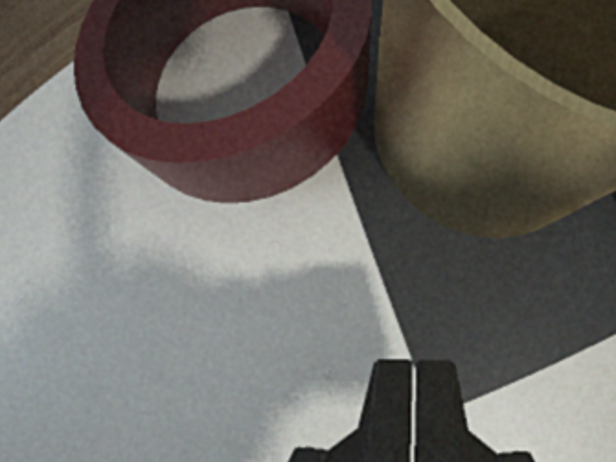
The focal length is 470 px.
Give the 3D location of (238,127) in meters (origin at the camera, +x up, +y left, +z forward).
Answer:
(0.028, 0.020, 0.128)

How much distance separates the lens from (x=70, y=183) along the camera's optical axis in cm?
18.7

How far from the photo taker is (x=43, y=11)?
99.5 cm

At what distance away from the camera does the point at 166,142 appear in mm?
130

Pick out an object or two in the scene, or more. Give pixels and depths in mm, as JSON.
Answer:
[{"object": "mug", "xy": [569, 10], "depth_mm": 137}]

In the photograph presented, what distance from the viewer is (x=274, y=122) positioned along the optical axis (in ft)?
0.42

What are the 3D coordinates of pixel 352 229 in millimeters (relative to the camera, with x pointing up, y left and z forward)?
(1, -16, 169)

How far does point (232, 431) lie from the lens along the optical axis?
16.1cm

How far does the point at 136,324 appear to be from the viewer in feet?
0.56

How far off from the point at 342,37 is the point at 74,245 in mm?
133

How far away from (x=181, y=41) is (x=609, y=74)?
0.564 feet

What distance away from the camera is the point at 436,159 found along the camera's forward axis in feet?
0.38

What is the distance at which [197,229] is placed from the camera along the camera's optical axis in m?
0.18
